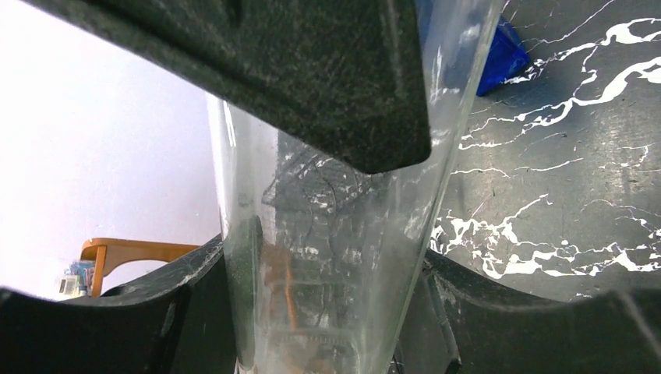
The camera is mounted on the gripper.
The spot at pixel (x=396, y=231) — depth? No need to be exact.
Depth: 3 inches.
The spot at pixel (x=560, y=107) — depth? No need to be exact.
Depth: 12 inches.
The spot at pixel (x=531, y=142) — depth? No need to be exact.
Depth: 12 inches.
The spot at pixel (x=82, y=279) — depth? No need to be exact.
Depth: 16 inches.
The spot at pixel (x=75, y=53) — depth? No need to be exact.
Depth: 23 inches.
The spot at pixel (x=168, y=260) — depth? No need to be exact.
Depth: 19 inches.
